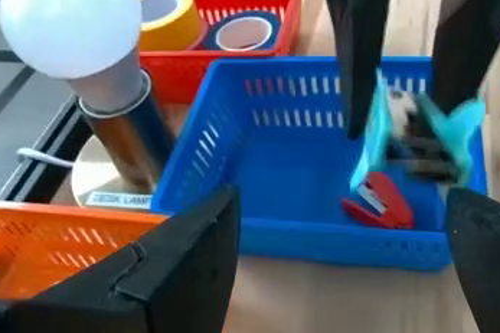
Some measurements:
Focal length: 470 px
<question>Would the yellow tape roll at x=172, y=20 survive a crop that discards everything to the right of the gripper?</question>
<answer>Yes.</answer>
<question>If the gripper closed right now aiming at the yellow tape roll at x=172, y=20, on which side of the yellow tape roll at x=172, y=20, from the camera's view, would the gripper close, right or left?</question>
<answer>Right.</answer>
